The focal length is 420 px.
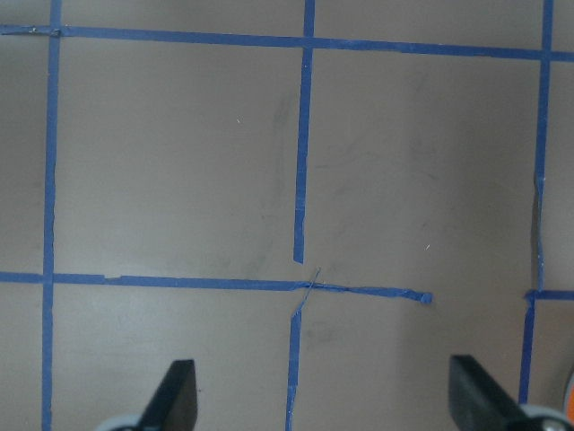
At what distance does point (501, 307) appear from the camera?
16.67 inches

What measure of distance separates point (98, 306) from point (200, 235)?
0.124 meters

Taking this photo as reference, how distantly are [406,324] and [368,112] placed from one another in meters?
0.216

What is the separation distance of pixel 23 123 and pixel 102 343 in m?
0.228

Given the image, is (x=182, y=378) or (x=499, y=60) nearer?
(x=182, y=378)

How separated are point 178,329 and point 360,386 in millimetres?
193

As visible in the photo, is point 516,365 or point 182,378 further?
point 516,365

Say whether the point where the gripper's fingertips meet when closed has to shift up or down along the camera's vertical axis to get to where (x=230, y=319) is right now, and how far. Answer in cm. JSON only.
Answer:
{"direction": "down", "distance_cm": 4.4}

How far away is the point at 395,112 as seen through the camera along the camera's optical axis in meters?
0.409

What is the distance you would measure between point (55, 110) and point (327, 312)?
1.084 ft

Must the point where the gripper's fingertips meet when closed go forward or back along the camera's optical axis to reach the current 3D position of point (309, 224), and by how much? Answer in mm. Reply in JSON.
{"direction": "forward", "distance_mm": 253}

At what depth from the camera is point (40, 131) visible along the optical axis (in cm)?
40.1

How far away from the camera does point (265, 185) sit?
41.0 cm

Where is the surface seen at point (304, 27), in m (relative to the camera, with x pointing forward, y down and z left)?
(0.402, -0.183, -0.016)

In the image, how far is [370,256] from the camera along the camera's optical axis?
1.367 feet

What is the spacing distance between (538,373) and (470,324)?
0.295 feet

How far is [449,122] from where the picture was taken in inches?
16.18

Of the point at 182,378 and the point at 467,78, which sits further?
the point at 467,78

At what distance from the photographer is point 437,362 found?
1.394 ft

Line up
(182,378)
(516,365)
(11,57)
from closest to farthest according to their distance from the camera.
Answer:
(182,378), (11,57), (516,365)

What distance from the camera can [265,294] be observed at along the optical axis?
0.416 meters

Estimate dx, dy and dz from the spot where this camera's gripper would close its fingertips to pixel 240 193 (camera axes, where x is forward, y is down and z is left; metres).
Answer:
(0.249, -0.081, 0.059)

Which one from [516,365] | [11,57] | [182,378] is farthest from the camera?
[516,365]

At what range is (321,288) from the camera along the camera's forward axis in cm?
41.7

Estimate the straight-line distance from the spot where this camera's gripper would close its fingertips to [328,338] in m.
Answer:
0.270

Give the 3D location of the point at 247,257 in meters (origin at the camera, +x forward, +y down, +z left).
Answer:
(0.413, 0.040, 0.040)

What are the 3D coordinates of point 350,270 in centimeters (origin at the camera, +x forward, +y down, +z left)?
(41.7, 5.4, -6.2)
